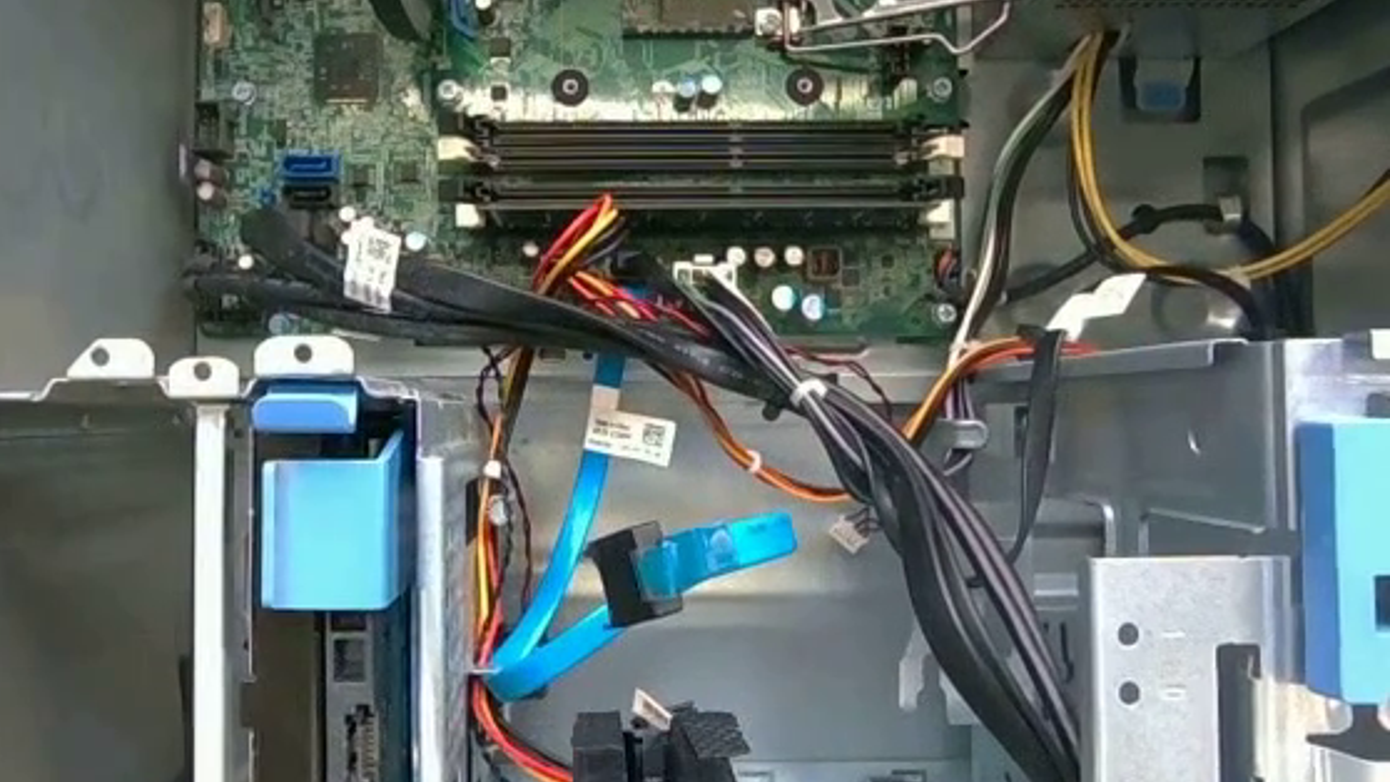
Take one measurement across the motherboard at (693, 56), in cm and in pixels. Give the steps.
Physical size ≈ 24.2 cm
Edge pixels: (203, 56), (957, 56)
Size in the image = 957 - 203 = 754 px
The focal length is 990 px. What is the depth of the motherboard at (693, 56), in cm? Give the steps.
Distance from the camera = focal length * physical size / size in the image = 990 * 24.2 / 754 = 31.8 cm
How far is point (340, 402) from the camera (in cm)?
16.9
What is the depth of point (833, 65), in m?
0.315
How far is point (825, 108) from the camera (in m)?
0.315
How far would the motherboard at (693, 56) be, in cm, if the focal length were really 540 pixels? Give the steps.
Distance from the camera = focal length * physical size / size in the image = 540 * 24.2 / 754 = 17.3 cm
